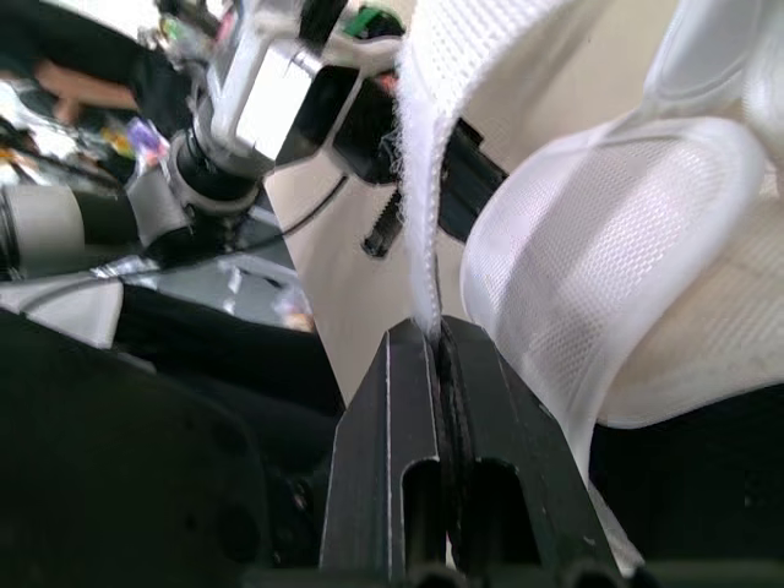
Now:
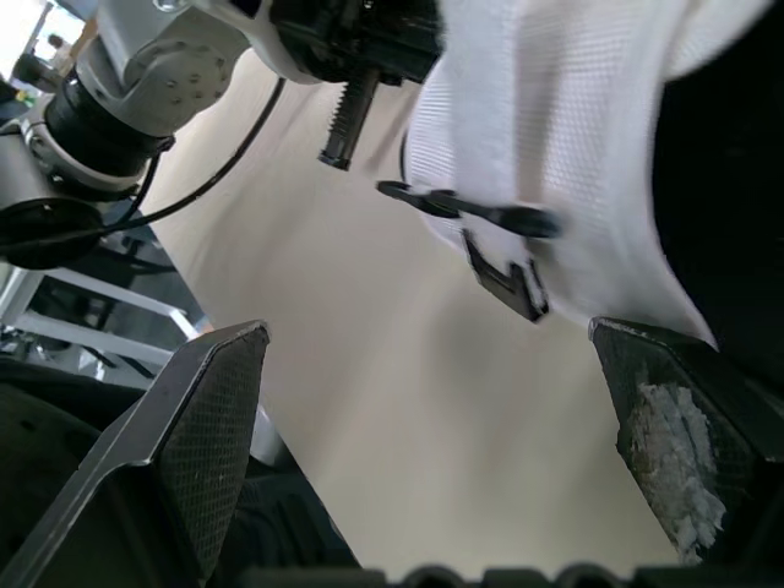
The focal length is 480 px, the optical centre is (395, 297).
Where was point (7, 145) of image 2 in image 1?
[158, 178]
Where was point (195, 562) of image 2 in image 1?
on the gripper
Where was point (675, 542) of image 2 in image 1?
on the gripper
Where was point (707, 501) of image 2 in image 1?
on the gripper
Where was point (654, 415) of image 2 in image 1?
on the gripper
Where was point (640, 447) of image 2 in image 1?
on the gripper
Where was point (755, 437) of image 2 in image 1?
on the gripper
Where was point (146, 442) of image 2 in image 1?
on the gripper
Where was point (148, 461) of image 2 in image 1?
on the gripper
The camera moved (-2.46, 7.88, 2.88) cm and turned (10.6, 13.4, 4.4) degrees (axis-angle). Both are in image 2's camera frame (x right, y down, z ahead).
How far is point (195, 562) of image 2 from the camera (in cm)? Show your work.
Same point in image 1: it moves with the camera, so can't triangulate
Estimated depth ≈ 6.6 cm
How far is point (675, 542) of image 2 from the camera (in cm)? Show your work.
Same point in image 1: it moves with the camera, so can't triangulate
Estimated depth ≈ 7.2 cm
